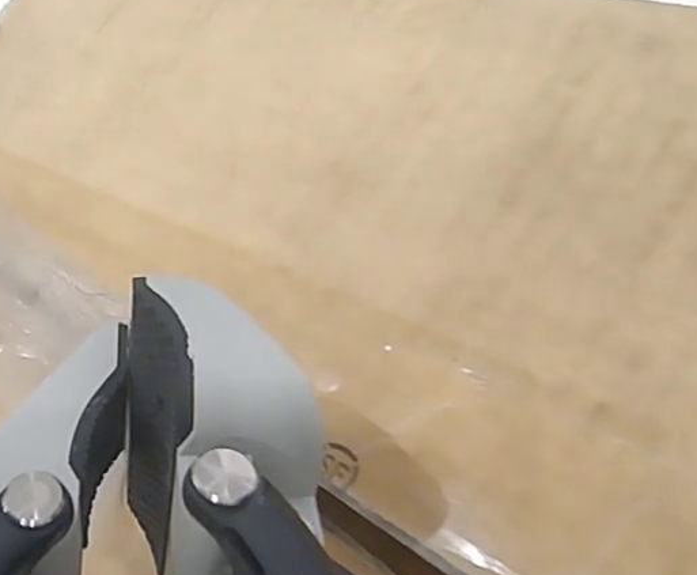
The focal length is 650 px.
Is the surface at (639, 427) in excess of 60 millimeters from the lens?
Yes.
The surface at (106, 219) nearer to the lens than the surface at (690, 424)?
No.
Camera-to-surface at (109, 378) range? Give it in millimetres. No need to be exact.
About 105 millimeters.
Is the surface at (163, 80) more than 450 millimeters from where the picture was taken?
No.
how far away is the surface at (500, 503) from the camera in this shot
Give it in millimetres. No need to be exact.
About 118 millimeters.
